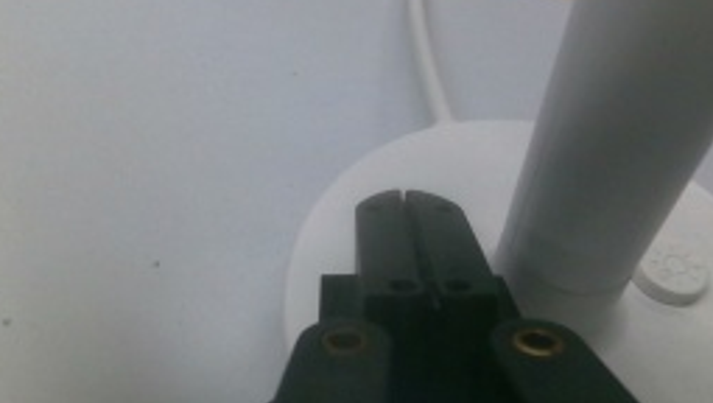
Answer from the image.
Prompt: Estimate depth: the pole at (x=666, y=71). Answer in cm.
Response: 6.7

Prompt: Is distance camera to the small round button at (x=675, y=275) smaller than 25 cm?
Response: yep

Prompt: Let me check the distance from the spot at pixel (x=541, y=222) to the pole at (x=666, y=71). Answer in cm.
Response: 3.1

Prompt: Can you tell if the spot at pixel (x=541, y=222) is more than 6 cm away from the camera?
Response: yep

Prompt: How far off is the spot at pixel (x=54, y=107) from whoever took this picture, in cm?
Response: 19.3

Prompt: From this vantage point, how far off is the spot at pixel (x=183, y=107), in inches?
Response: 7.7

